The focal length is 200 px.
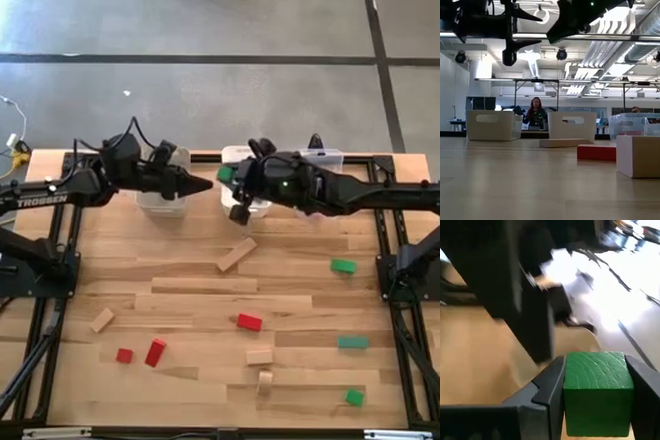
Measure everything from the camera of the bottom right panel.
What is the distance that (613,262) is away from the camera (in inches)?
144.59

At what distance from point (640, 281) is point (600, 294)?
1215 mm

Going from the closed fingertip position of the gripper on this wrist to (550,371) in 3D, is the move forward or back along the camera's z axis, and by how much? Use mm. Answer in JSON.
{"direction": "back", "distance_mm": 21}

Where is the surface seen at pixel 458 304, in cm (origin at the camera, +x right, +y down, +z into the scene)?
(-23.0, -6.4, 53.2)

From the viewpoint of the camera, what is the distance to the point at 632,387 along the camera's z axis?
0.078m

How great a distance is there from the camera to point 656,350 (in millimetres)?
2084

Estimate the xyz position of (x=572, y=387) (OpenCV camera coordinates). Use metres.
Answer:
(0.010, 0.024, 0.081)

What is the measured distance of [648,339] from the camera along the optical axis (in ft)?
7.159

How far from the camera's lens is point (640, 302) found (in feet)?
9.328

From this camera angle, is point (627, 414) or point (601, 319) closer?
point (627, 414)

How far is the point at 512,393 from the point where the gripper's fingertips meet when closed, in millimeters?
318

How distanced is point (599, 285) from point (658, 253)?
266.0 centimetres

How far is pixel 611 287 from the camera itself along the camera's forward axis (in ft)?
9.786

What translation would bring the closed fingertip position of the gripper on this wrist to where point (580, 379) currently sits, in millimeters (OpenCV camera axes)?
(-10, 2, -22)

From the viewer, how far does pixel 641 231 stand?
253.3 centimetres

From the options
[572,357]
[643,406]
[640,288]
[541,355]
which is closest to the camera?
[643,406]

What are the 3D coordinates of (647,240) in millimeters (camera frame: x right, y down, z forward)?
(1337, -1223, 2565)

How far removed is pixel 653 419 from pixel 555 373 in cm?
4.0

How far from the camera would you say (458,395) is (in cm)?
36.7

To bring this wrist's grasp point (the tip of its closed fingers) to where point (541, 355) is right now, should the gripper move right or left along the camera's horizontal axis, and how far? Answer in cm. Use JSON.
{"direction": "left", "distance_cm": 3.1}

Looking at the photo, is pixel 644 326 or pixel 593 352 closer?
pixel 593 352

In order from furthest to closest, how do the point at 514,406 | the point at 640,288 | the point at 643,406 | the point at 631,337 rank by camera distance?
1. the point at 640,288
2. the point at 631,337
3. the point at 643,406
4. the point at 514,406

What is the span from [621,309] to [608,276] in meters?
0.978

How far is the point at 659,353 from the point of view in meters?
2.054

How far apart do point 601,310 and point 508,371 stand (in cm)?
214.4

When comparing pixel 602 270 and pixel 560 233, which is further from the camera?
pixel 602 270
